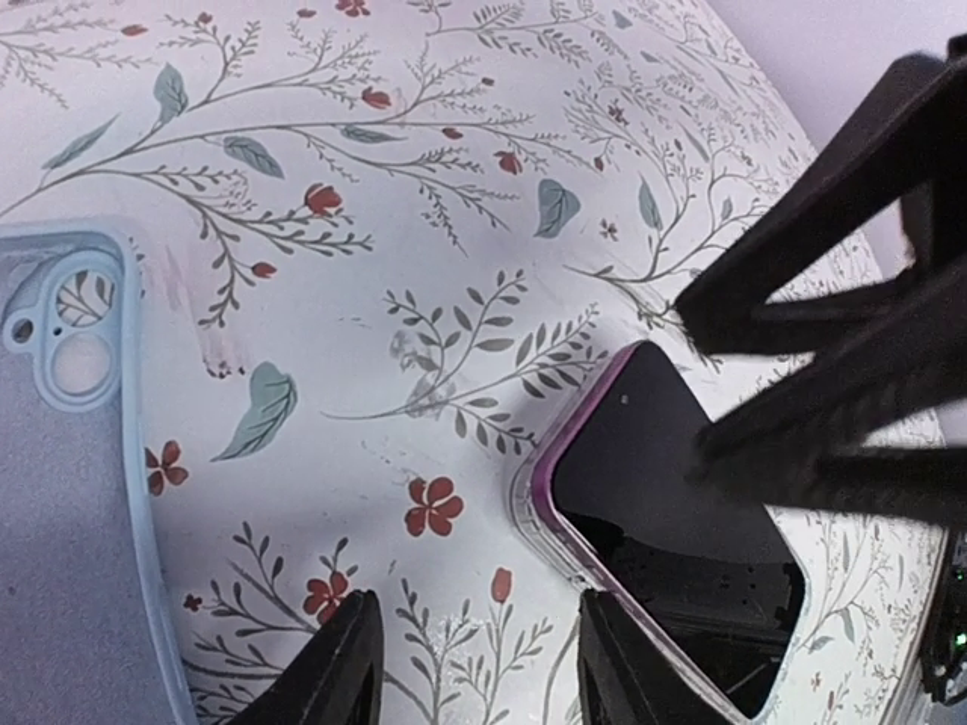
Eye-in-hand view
Question: I need to center on the light blue case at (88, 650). Shift left or right?
1. right 2. left
Answer: 2. left

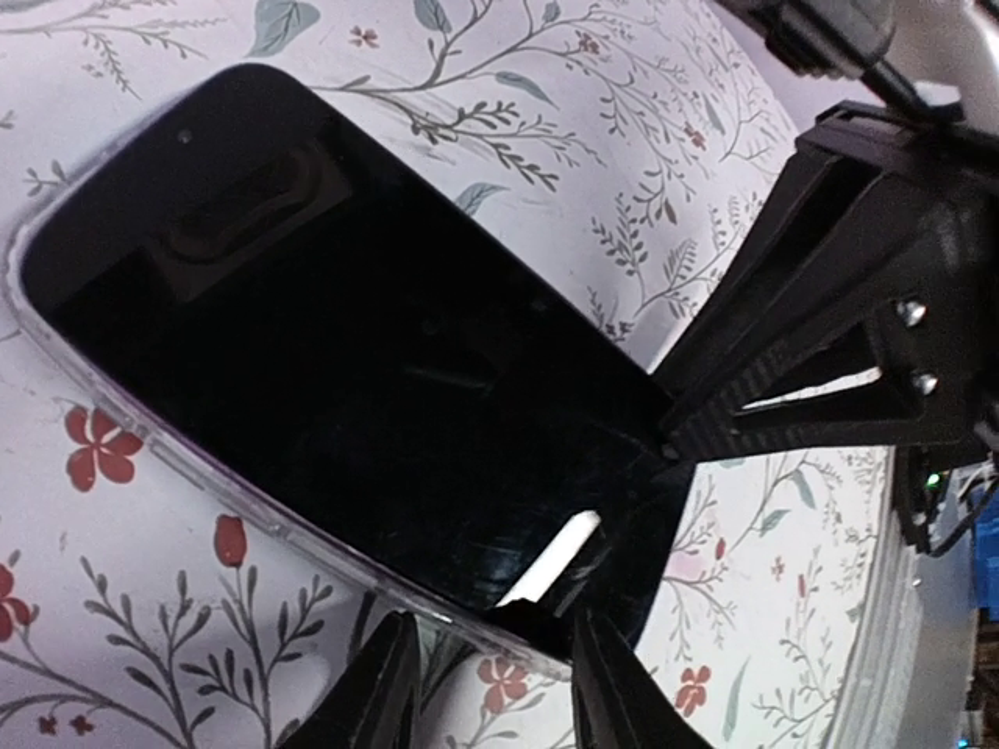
Question: I need to center on the phone. Shift left or right?
1. left 2. right
Answer: 1. left

